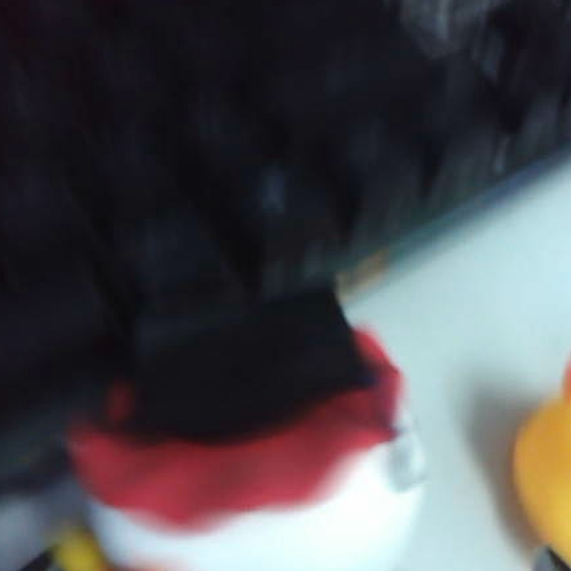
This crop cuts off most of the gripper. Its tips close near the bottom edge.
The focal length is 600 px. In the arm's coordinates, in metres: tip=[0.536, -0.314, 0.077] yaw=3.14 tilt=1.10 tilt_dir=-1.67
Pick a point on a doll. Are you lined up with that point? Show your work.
Doll: pixel (256, 527)
Where the gripper would land, going straight down: (299, 556)
Offset right in the picture ≈ -0.008 m
Offset up in the picture ≈ 0.001 m
Picture right, in the arm's axes = (cos(yaw), sin(yaw)) = (cos(3.14), sin(3.14)) = (-1.000, 0.002)
Picture up, in the arm's axes = (-sin(yaw), cos(yaw)) = (-0.002, -1.000)
Move = offset right × picture right + offset up × picture up = -0.008 × (-1.000, 0.002) + 0.001 × (-0.002, -1.000) = (0.008, -0.001) m
New position = tip + move = (0.536, -0.314) + (0.008, -0.001) = (0.544, -0.315) m
Length of the move = √(0.008² + (-0.001)²) = 0.008 m
Lined up (within 0.02 m)? 0.008 < 0.02, so yes
